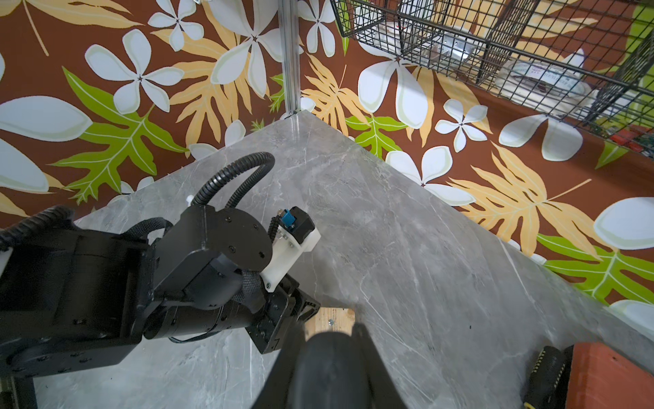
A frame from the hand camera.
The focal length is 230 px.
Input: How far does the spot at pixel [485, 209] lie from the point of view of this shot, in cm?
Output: 50.1 cm
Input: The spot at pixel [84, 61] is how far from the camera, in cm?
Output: 38.3 cm
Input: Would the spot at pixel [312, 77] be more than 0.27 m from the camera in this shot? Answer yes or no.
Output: yes
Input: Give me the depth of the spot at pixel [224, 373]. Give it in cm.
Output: 32.4 cm
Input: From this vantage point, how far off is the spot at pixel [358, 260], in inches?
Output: 17.2 in
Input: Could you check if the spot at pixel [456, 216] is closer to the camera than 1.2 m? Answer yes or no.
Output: yes
